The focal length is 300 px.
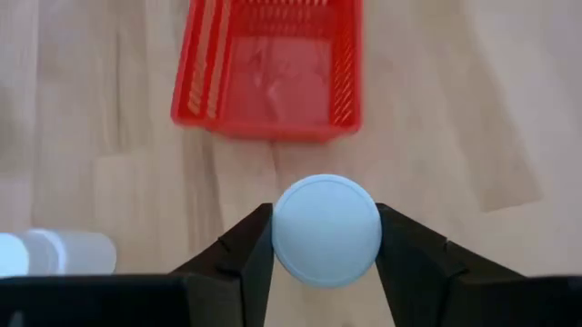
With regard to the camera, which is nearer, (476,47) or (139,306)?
(139,306)

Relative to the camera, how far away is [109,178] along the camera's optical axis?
0.228 m

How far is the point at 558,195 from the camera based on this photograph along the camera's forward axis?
8.70 inches

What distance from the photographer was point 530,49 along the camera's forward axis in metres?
0.254

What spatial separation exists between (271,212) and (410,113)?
0.186m

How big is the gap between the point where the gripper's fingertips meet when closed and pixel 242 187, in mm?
124

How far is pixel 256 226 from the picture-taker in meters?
0.083

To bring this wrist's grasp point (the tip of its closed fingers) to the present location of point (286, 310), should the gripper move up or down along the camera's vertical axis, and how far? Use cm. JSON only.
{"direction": "down", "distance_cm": 8.2}

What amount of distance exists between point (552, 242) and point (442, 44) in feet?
0.586

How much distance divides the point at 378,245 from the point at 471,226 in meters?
0.166

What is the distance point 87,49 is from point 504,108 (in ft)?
1.188

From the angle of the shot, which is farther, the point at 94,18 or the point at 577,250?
the point at 94,18

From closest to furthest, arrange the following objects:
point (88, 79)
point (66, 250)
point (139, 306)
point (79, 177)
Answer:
point (139, 306) < point (66, 250) < point (79, 177) < point (88, 79)

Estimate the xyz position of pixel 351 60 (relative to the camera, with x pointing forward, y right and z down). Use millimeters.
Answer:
(200, 41, -72)

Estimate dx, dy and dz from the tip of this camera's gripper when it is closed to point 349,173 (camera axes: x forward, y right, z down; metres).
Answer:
(0.118, 0.034, -0.012)

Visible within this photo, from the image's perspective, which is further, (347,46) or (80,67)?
(80,67)

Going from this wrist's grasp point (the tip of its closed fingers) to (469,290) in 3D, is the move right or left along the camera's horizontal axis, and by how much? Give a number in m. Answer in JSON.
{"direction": "right", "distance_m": 0.021}

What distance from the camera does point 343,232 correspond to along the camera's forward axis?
0.321 ft

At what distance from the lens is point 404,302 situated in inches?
3.01

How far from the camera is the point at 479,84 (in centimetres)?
24.6

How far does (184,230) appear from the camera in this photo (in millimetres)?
217

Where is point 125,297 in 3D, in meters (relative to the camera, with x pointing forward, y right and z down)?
(0.034, -0.019, 0.015)

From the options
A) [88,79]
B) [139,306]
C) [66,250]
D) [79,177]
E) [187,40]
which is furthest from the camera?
[88,79]

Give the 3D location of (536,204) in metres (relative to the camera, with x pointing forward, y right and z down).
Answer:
(0.219, 0.186, 0.030)

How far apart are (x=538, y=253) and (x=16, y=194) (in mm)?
396

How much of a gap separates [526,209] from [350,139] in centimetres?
14.2

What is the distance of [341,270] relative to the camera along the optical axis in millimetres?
97
